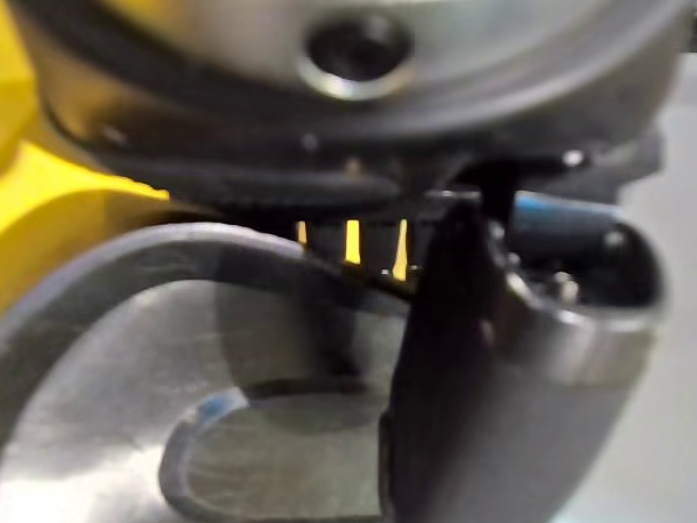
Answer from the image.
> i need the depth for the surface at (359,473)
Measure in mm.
108 mm.
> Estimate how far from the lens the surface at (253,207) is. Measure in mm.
77 mm.
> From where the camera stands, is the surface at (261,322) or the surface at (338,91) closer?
The surface at (338,91).
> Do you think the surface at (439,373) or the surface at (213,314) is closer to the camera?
The surface at (439,373).
